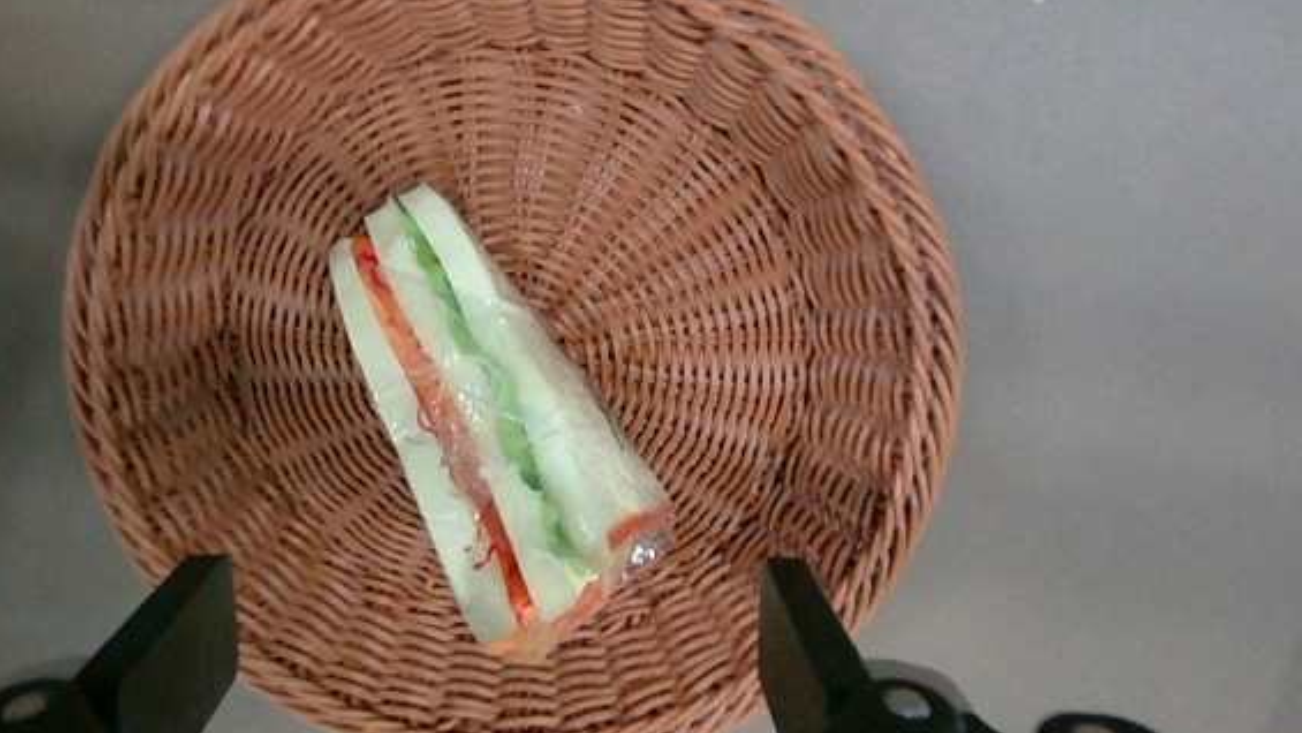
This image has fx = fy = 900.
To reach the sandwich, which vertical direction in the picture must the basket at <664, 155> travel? down
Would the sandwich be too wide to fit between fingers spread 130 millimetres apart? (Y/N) N
